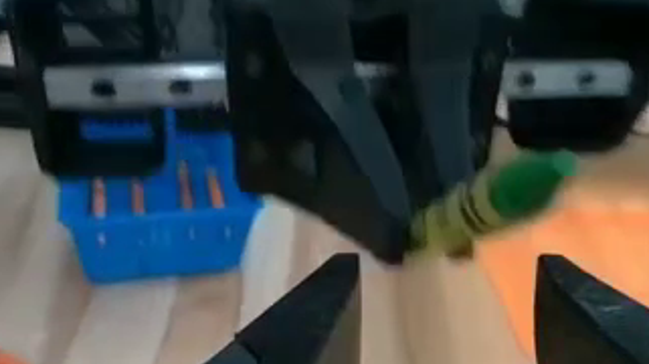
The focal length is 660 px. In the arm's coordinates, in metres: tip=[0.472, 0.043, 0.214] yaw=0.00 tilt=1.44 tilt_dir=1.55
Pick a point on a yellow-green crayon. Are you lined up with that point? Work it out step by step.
Yellow-green crayon: pixel (508, 195)
Spot straight below the gripper: (462, 290)
Gap right in the picture ≈ 0.004 m
Gap up in the picture ≈ 0.003 m
Picture right, in the arm's axes = (cos(yaw), sin(yaw)) = (cos(0.00), sin(0.00)) = (1.000, 0.000)
Picture up, in the arm's axes = (-sin(yaw), cos(yaw)) = (0.000, 1.000)
Move = gap right × picture right + gap up × picture up = 0.004 × (1.000, 0.000) + 0.003 × (0.000, 1.000) = (0.004, 0.003) m
Target = tip + move = (0.472, 0.043) + (0.004, 0.003) = (0.476, 0.046) m
Length of the move = √(0.004² + 0.003²) = 0.005 m
Lined up (within 0.02 m)? 0.005 < 0.02, so yes
